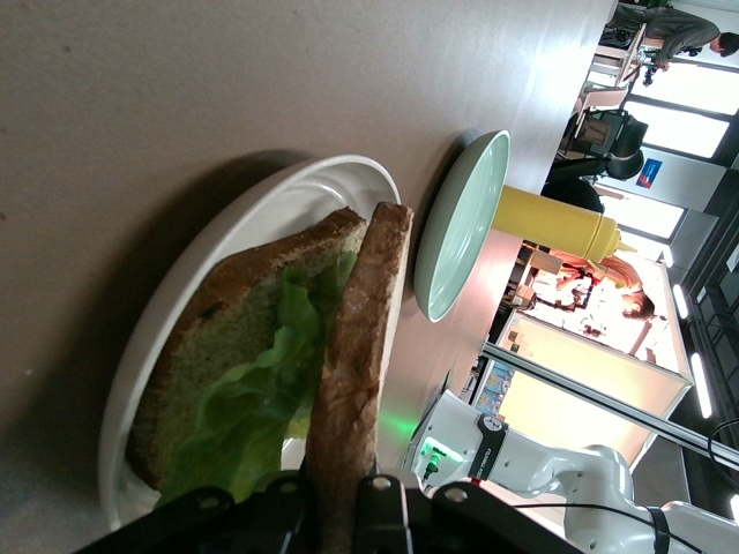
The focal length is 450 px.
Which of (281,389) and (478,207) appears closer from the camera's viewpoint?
(281,389)

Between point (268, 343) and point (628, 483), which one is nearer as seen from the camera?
point (268, 343)

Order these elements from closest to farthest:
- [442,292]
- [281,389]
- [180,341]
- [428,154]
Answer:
1. [180,341]
2. [281,389]
3. [428,154]
4. [442,292]

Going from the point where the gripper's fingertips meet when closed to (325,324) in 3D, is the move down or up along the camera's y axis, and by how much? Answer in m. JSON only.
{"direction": "up", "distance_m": 0.044}

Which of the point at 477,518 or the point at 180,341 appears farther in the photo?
the point at 180,341

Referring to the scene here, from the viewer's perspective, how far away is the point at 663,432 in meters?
1.40

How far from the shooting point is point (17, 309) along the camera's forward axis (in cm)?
11.5

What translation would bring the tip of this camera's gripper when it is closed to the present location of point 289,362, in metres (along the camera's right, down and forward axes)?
(-0.023, -0.030, 0.014)

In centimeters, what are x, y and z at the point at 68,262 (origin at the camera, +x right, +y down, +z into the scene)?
(-8.4, -0.5, 12.2)

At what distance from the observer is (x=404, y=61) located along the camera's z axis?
9.86 inches

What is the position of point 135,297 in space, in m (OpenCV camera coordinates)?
(-0.078, 0.005, 0.146)

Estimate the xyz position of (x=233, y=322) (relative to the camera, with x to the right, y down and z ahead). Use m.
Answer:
(-0.050, 0.015, 0.160)

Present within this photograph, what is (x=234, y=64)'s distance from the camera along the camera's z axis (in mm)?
147

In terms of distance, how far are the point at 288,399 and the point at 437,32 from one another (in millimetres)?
234

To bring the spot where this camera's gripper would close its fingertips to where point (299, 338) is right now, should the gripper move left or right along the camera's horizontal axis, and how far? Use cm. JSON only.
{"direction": "left", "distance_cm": 1.9}

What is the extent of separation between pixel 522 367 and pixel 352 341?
5.063ft

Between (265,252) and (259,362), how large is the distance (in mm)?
44

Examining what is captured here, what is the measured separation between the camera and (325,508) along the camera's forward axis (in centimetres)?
11.5

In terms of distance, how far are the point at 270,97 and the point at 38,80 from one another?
0.263ft

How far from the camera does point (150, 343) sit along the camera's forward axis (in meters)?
0.12

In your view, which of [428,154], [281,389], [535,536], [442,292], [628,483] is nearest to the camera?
[535,536]

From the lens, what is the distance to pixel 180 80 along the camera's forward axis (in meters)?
0.13

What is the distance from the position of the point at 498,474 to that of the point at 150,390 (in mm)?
830

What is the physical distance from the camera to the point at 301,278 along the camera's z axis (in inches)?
7.63

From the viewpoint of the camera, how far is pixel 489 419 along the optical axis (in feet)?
2.88

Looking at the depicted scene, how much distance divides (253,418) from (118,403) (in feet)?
0.17

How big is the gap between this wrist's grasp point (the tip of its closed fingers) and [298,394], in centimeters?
3.1
